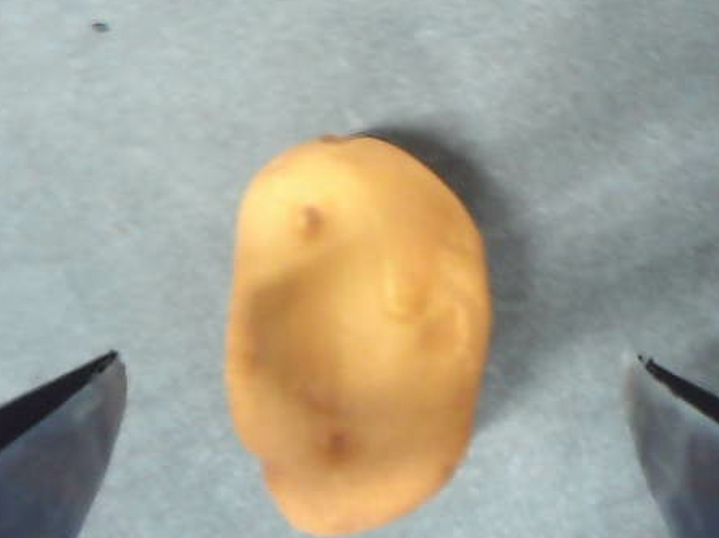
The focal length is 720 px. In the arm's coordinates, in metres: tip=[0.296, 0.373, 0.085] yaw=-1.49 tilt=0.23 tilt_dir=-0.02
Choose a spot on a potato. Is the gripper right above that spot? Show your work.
Potato: at (360, 306)
Spot straight below the gripper: (384, 343)
Gap right in the picture ≈ -0.005 m
Gap up in the picture ≈ 0.007 m
Picture right, in the arm's axes = (cos(yaw), sin(yaw)) = (cos(-1.49), sin(-1.49)) = (0.081, -0.997)
Picture up, in the arm's axes = (-sin(yaw), cos(yaw)) = (0.997, 0.081)
Move = gap right * picture right + gap up * picture up = -0.005 * (0.081, -0.997) + 0.007 * (0.997, 0.081) = (0.007, 0.006) m
New position = tip + move = (0.296, 0.373) + (0.007, 0.006) = (0.303, 0.379) m
Length of the move = sqrt(0.007^2 + 0.006^2) = 0.009 m
Lined up (within 0.02 m)? 0.009 < 0.02, so yes
